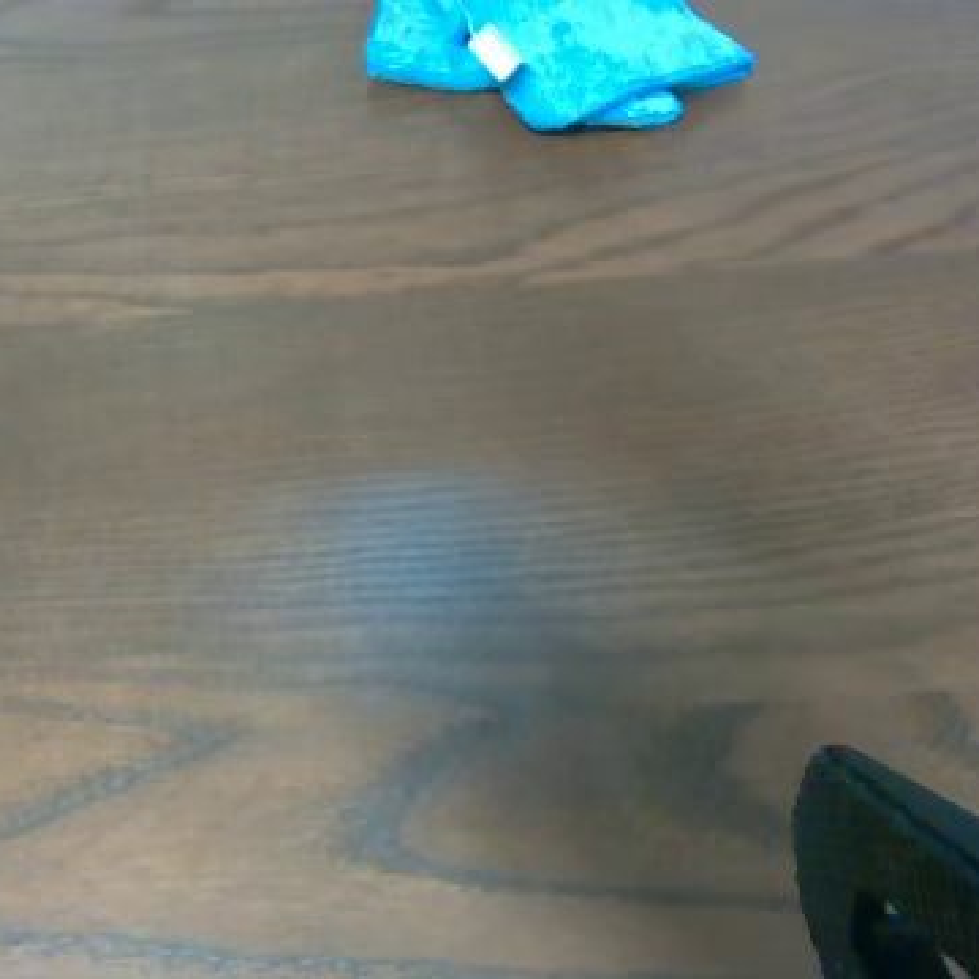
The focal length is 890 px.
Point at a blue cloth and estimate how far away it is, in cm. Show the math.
Location: (613, 53)
Endpoints: (365, 65), (751, 65)
Apparent size = 751 − 365 = 386 px
Physical size ≈ 18.3 cm
Depth = focal length × physical size ÷ apparent size = 890 × 18.3 ÷ 386 = 42.2 cm
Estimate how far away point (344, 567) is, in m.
0.306
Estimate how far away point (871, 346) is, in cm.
33.5
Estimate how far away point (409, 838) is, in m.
0.257
